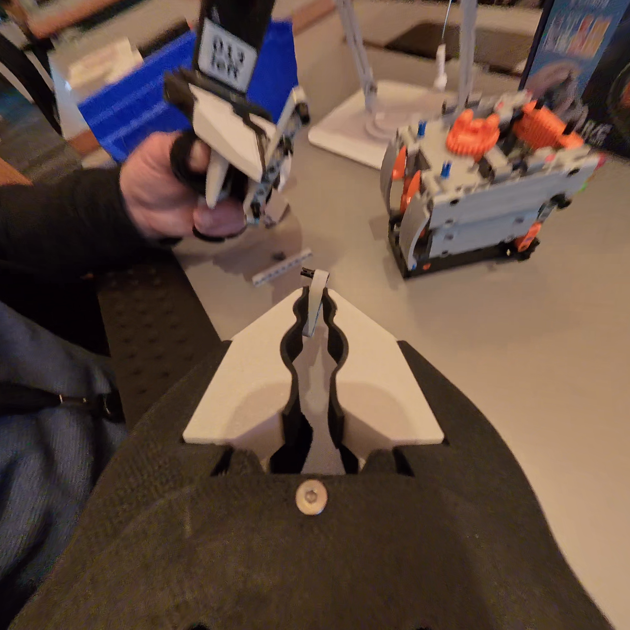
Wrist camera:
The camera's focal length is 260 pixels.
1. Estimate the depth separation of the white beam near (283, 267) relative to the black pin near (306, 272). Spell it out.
Thirteen centimetres.
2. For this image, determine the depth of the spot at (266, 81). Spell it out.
Thirty-eight centimetres.
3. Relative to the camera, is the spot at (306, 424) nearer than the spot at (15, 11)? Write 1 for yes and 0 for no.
1
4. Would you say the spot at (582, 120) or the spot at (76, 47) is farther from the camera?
The spot at (76, 47).
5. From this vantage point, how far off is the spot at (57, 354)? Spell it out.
Twenty-four centimetres.
